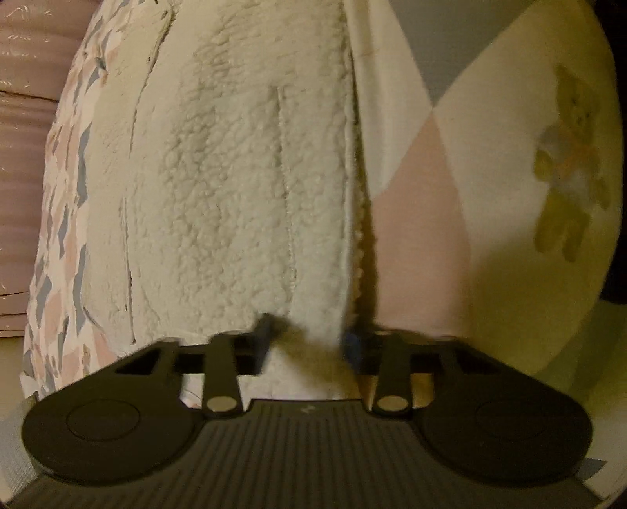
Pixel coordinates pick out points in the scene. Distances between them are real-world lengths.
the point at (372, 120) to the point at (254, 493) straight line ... 12 cm
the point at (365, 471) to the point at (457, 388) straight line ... 4 cm
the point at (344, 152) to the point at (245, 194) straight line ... 5 cm
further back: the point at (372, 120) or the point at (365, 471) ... The point at (372, 120)
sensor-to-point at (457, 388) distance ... 6 cm
